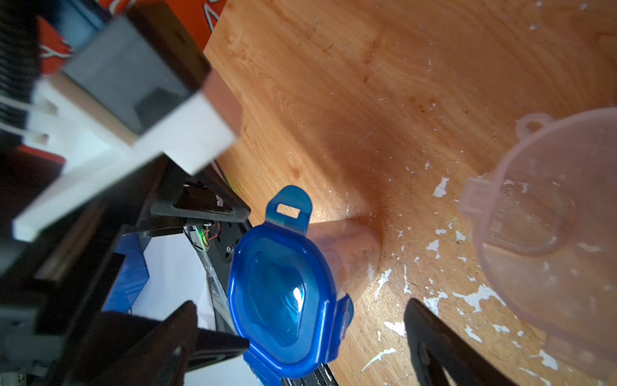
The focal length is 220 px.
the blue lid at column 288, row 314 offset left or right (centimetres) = left by 0.9
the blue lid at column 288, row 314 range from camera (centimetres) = 12.8
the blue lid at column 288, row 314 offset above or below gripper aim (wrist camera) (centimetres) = down by 3.1
